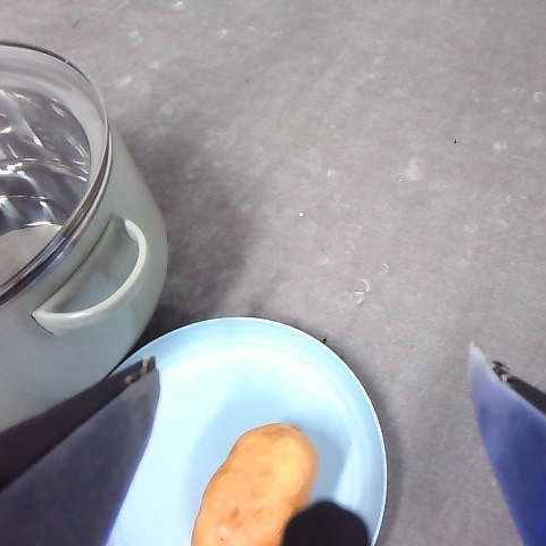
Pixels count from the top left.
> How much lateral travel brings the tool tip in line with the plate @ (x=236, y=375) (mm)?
Left by 58 mm
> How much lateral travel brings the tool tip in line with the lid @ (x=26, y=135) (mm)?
Left by 208 mm
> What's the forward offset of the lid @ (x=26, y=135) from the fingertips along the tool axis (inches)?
10.5 in
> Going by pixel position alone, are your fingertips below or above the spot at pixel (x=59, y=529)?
Above
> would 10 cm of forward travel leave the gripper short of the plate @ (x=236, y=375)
Yep
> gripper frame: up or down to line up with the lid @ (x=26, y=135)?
Up
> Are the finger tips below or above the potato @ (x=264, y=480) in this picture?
Above
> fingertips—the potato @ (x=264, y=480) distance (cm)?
5.3 cm
